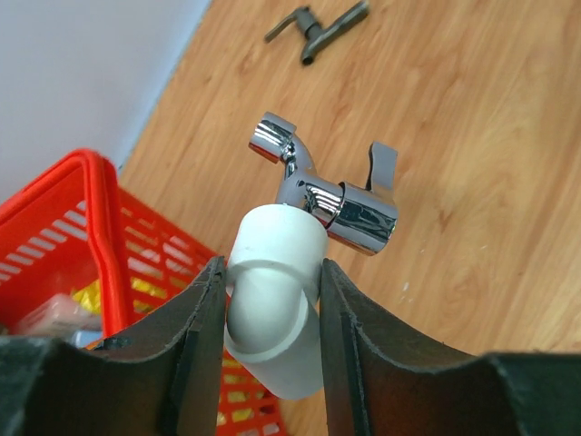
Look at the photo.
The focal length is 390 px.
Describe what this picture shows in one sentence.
A black two-fingered gripper holds a white plastic pipe fitting over a wooden surface, with a shiny metal tap, a smaller dark metal tap and a red plastic basket nearby.

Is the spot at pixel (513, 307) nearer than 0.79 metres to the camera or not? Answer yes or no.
yes

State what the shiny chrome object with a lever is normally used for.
Controlling the flow of water

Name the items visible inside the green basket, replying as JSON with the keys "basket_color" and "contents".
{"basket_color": "red", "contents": "assorted items, including something yellow and something in clear plastic"}

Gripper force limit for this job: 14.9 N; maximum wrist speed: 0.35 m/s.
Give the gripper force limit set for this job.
14.9 N

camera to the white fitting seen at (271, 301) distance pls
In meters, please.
0.13 metres

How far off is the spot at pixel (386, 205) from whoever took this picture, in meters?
0.19 metres

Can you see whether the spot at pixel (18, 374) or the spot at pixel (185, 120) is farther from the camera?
the spot at pixel (185, 120)

